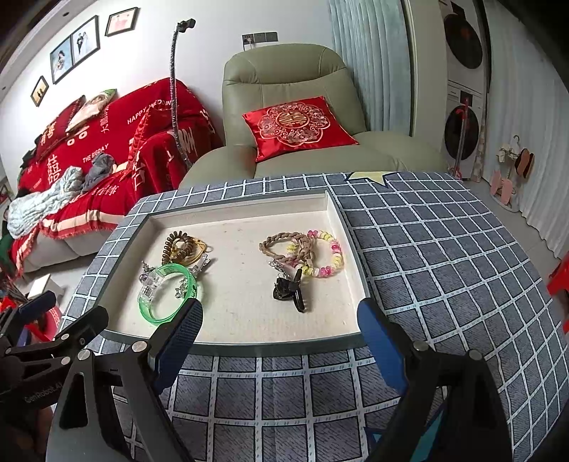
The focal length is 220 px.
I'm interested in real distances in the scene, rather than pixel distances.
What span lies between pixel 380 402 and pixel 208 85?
1.757 meters

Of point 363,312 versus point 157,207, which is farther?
point 157,207

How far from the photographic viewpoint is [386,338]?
0.072 m

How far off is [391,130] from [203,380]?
1.232 meters

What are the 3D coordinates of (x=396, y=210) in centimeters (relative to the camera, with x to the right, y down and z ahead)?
(18.2, -5.0, 30.0)

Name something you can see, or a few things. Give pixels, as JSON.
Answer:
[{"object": "braided brown band", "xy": [285, 242]}, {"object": "pastel bead bracelet", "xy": [329, 254]}]

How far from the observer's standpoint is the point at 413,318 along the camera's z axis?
0.172 metres

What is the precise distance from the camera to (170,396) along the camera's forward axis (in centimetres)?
14.0

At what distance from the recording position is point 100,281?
254 millimetres

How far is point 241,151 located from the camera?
0.857 metres

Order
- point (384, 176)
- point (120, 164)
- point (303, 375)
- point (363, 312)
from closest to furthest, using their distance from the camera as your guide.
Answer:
1. point (363, 312)
2. point (303, 375)
3. point (384, 176)
4. point (120, 164)

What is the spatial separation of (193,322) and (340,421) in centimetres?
13.2

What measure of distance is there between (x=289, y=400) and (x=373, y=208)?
281 mm

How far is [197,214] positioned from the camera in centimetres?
31.7

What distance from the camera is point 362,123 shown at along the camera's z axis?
1.042 metres

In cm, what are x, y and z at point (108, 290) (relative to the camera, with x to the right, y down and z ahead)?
(-21.2, 6.0, 20.9)

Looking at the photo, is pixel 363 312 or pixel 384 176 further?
pixel 384 176

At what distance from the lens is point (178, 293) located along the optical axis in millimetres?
223
